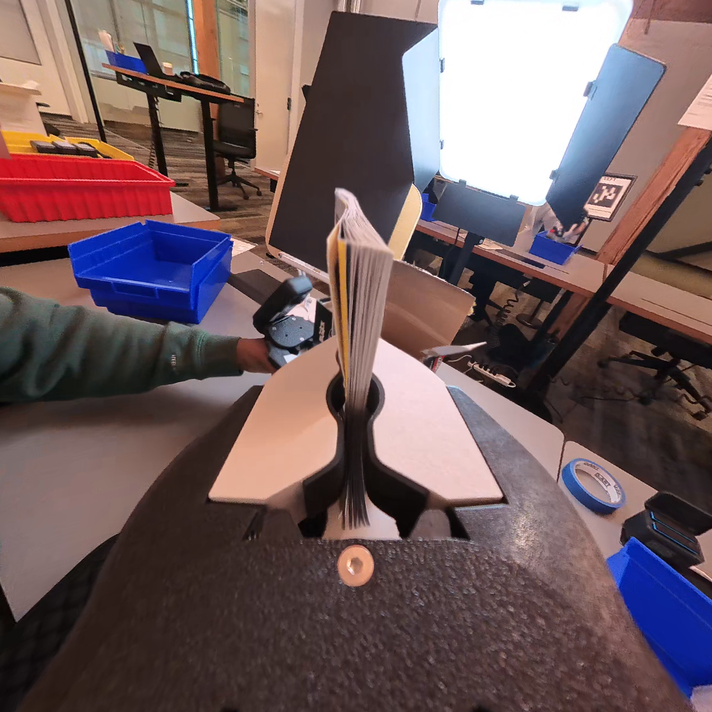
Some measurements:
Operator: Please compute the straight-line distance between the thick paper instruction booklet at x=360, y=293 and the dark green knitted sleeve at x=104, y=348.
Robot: Approximately 469 millimeters.
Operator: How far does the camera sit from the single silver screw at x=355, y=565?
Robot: Approximately 52 millimeters.
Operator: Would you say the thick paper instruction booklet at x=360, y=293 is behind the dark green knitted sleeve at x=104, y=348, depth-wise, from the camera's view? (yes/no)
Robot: No.
